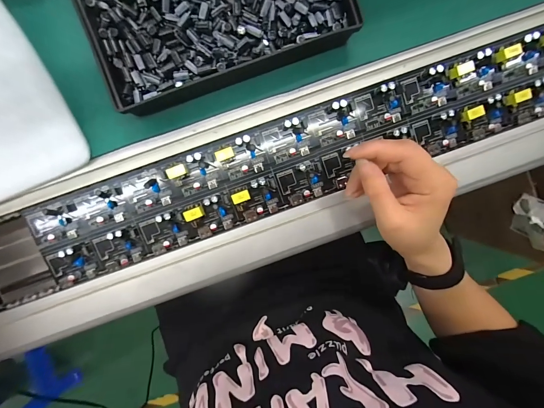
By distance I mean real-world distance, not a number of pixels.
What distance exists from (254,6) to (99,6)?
0.132m

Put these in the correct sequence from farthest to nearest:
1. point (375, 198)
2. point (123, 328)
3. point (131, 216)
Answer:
point (123, 328) → point (131, 216) → point (375, 198)

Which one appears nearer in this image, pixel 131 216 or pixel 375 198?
pixel 375 198

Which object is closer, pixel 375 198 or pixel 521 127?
pixel 375 198

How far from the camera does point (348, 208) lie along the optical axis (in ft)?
0.948

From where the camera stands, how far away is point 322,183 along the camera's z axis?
298 millimetres

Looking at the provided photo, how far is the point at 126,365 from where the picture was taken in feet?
3.688

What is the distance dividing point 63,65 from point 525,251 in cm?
104.2

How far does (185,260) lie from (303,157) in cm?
16.4

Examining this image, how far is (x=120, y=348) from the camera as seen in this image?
3.691 feet

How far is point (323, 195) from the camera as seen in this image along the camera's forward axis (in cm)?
30.0

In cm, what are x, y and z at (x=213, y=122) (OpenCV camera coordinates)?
(-5.8, -8.1, 27.3)

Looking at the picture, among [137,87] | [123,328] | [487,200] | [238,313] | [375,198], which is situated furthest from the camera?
[123,328]

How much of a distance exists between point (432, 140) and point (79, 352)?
1343mm

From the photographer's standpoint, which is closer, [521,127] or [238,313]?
[521,127]

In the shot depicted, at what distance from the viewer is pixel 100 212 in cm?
28.7

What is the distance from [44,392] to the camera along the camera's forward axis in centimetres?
96.3

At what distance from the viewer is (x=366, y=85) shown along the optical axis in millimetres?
283

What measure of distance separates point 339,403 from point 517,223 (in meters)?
0.813

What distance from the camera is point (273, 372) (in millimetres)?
269

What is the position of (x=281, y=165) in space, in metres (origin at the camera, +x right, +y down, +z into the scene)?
(0.011, -0.041, 0.294)

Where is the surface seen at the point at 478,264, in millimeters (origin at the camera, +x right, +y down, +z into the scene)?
(963, 281, 1279)

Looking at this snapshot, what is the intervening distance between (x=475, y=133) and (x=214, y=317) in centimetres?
43.9
